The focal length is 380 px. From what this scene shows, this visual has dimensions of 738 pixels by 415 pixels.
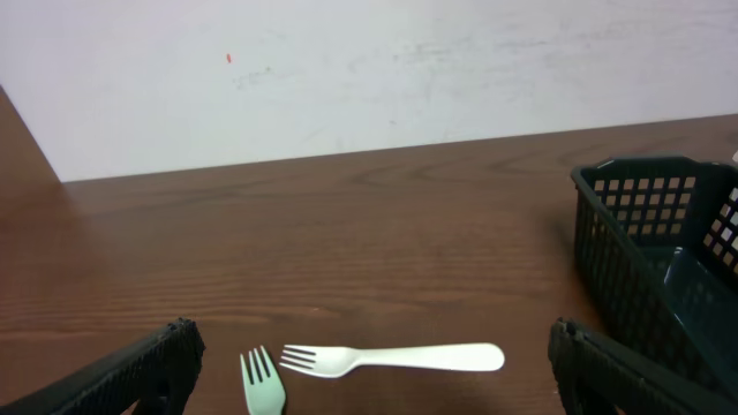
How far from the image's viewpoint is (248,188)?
539 mm

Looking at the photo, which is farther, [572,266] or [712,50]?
[712,50]

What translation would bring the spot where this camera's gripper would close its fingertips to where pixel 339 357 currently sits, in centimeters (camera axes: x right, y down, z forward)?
(-2.4, 7.9, 18.6)

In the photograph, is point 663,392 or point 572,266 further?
point 572,266

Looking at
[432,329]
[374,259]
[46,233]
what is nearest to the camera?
[432,329]

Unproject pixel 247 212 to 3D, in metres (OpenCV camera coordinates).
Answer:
(-0.161, 0.006, 0.483)

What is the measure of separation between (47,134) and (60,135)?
19 millimetres

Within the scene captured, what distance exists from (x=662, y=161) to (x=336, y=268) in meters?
0.304

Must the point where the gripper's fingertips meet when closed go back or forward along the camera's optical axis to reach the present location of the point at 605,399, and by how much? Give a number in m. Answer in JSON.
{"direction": "back", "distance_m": 0.024}

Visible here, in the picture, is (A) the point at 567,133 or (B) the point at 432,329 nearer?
(B) the point at 432,329

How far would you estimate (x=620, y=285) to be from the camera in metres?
0.258

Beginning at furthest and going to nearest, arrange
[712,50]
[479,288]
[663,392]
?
[712,50] → [479,288] → [663,392]

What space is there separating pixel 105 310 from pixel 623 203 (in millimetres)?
495

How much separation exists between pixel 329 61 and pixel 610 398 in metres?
0.524

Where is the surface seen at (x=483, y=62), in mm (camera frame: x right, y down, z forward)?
(158, -206, 529)

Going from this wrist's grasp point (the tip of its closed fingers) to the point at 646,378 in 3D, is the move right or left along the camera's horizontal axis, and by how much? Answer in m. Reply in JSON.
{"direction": "right", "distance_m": 0.046}

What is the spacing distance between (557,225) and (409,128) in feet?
0.889

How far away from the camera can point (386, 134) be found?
0.584 meters

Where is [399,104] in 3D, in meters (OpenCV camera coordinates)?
(0.041, -0.155, 0.559)

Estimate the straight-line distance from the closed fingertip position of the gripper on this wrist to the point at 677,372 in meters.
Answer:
0.203

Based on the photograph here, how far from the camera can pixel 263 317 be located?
0.327 m

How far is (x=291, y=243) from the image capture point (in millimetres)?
417

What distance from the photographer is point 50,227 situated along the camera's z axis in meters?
0.505

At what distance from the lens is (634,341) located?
0.801ft

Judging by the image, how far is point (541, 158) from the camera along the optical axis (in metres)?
0.528

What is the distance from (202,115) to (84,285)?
0.284 m

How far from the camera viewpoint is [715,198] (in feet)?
1.010
